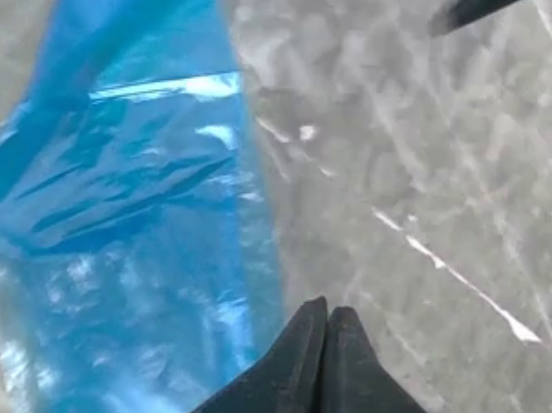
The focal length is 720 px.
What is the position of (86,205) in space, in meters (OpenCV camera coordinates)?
(-0.071, 0.000, 0.281)

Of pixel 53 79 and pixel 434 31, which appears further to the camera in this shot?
pixel 434 31

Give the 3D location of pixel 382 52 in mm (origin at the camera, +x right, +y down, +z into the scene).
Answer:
(49, -70, 323)

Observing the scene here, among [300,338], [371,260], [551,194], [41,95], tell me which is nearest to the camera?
[300,338]

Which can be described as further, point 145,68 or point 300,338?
point 145,68

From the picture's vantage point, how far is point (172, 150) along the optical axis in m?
0.29

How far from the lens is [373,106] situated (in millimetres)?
320

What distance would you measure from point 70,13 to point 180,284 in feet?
0.37

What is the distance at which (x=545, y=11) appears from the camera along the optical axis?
0.35 metres

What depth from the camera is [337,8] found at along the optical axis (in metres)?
0.32

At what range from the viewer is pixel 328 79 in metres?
0.32

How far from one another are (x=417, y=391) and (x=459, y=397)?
2.2 centimetres

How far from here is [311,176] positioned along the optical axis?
0.31 m

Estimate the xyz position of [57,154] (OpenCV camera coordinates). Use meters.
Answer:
(-0.081, -0.019, 0.281)

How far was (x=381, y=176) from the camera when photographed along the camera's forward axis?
0.32 meters

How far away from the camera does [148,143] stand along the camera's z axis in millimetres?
291

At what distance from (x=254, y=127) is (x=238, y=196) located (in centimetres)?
3.0

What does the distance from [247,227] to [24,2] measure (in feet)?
0.40

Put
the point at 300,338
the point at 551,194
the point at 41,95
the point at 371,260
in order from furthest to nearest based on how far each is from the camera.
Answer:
the point at 551,194 > the point at 371,260 > the point at 41,95 > the point at 300,338

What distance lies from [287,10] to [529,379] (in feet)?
0.67

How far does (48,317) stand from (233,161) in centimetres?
9.3

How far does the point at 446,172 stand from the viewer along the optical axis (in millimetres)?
327

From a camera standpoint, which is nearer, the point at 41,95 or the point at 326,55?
the point at 41,95
